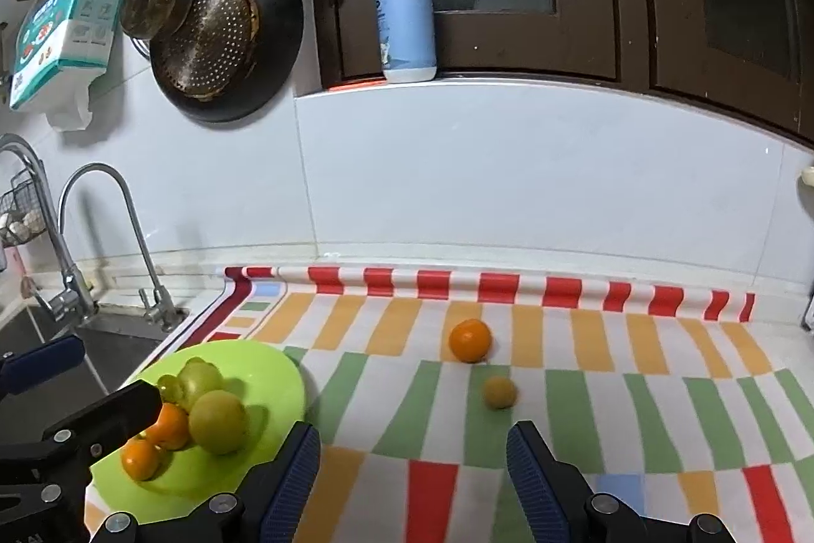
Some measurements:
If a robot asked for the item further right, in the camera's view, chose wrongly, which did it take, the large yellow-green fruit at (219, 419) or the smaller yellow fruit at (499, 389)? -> the large yellow-green fruit
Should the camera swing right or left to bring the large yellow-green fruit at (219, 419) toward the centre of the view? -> left
